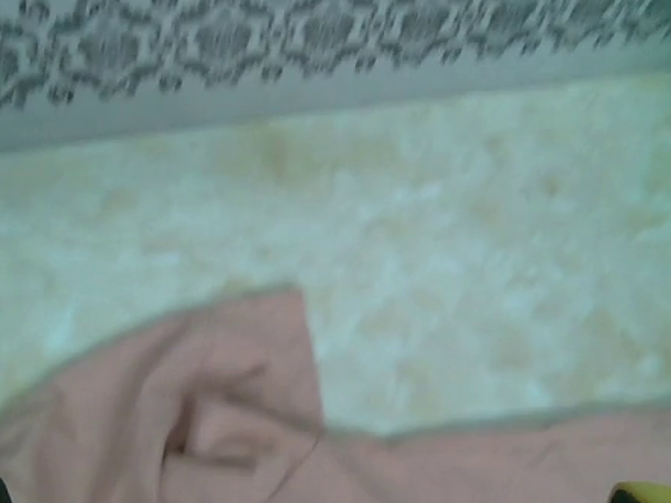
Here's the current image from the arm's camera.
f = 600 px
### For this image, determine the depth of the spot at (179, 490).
27.1 cm

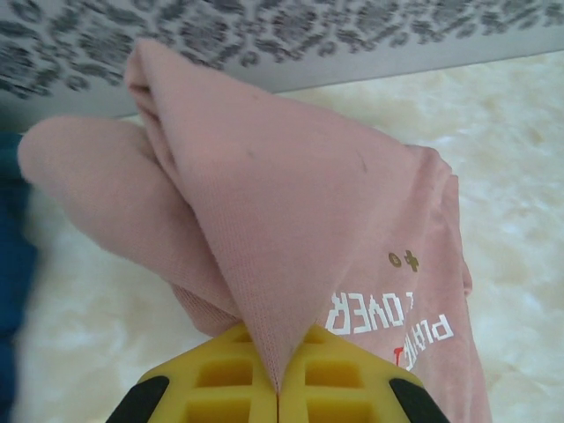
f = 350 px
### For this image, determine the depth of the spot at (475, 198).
27.8 cm

